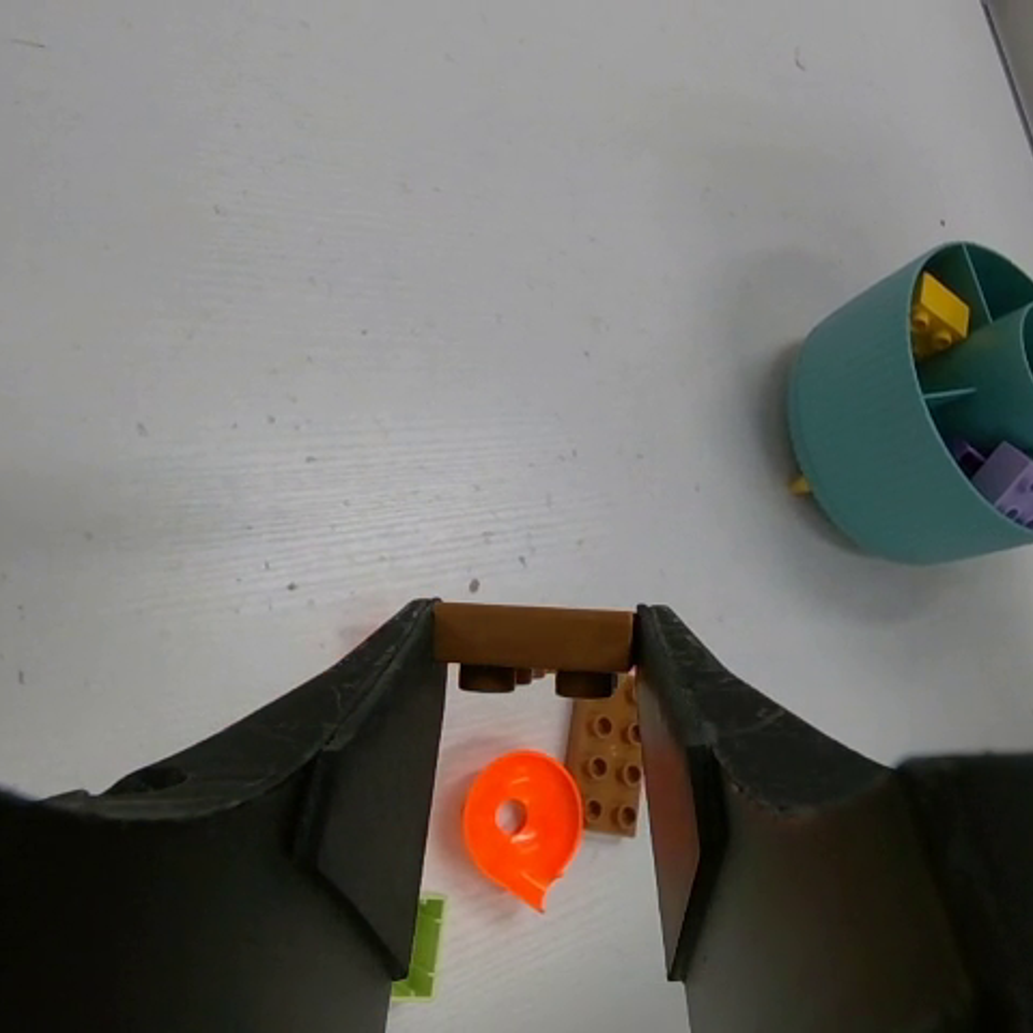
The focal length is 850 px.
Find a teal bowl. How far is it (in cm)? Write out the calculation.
Position in the image: (872, 414)
Opposite edges: (905, 268), (986, 551)
Apparent size = √((986 - 905)² + (551 - 268)²) = 294 px
Actual size ≈ 13.0 cm
Depth = focal length × actual size / apparent size = 850 × 13.0 / 294 = 37.6 cm
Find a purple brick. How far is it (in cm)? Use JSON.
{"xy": [1021, 485], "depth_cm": 35.4}
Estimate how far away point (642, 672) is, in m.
0.131
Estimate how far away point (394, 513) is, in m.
0.321
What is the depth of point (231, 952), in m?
0.061
